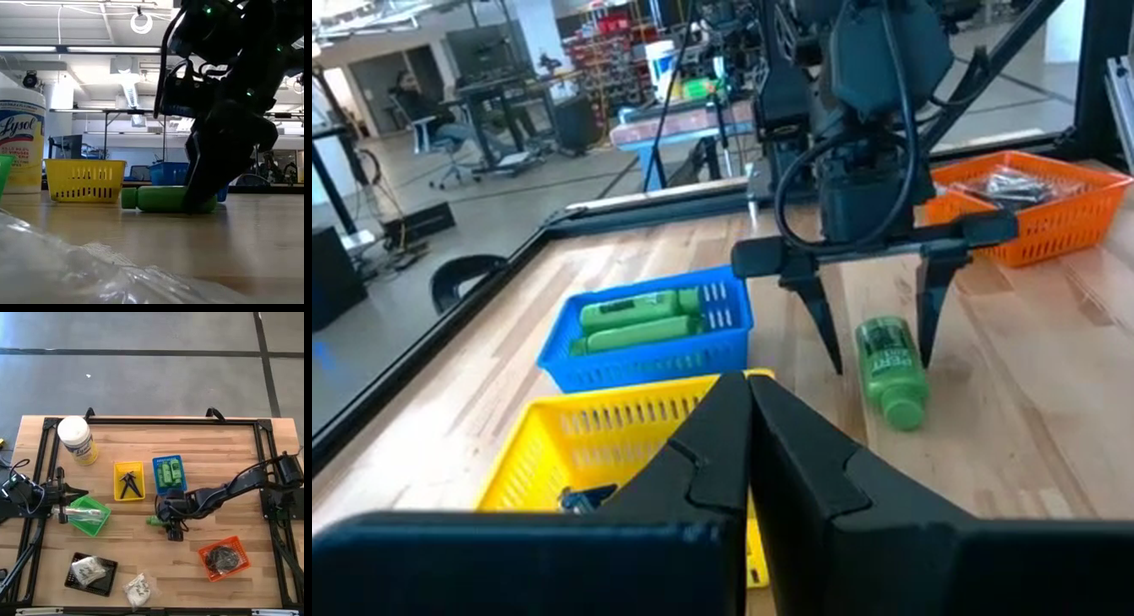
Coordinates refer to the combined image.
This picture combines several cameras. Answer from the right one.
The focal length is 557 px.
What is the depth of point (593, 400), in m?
0.347
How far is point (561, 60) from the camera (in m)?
4.298
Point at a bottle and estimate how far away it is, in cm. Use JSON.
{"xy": [891, 371], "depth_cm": 35.7}
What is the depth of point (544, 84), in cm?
437.9
